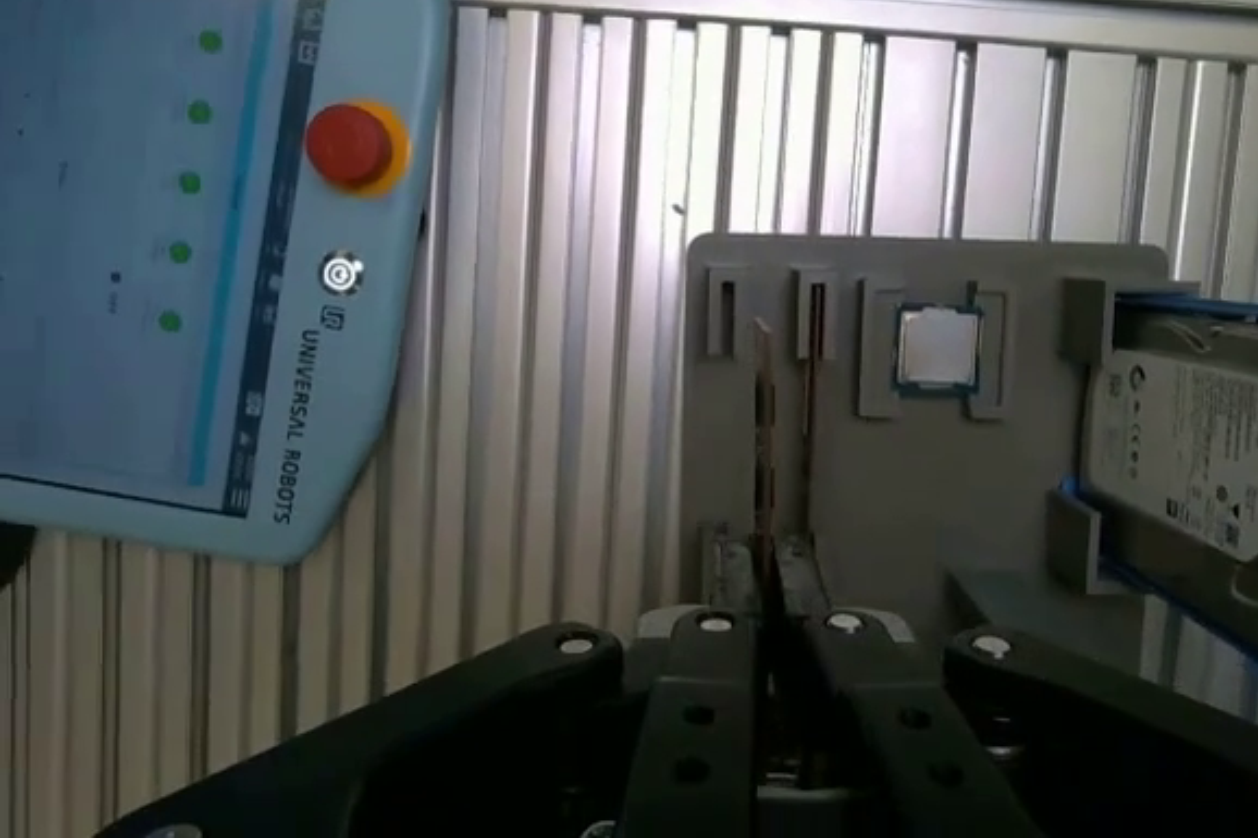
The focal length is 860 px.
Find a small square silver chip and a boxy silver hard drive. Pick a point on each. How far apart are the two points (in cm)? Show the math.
Small square silver chip: at (936, 349), depth ~ 35.5 cm
Boxy silver hard drive: at (1230, 447), depth ~ 27.2 cm
Offset in the image plane ~ 7.7 cm
Depth offset = 35.5 - 27.2 = 8.3 cm
Total distance = sqrt(offset in the image plane**2 + depth offset**2) = sqrt(7.7**2 + 8.3**2) = 11.3 cm
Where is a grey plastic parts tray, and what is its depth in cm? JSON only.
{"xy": [960, 493], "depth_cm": 37.1}
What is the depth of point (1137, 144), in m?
0.37
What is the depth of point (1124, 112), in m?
0.37
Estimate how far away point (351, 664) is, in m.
0.38
